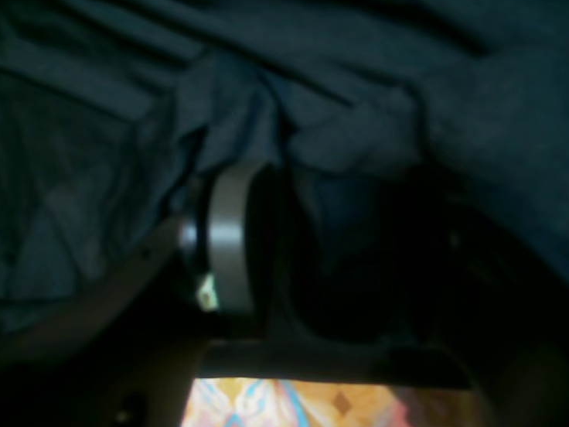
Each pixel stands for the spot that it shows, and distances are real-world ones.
<question>Report the point-to-point distance between the point at x=124, y=408 and the point at x=488, y=271.</question>
<answer>~6.6cm</answer>
<question>The point at x=100, y=291 — depth?</question>
<answer>~7.5cm</answer>
<question>Which is closer: the point at x=219, y=397, the point at x=172, y=234?</question>
<answer>the point at x=172, y=234</answer>
<question>i need the depth for the point at x=163, y=268</question>
<answer>~8.0cm</answer>
<question>The point at x=544, y=67 vs the point at x=124, y=408: is the first one nearer the camera? Write 1 for yes and 0 for no.</question>
<answer>0</answer>
<question>What's the z-distance of the point at x=488, y=271 from the camera?</question>
<answer>~7.4cm</answer>
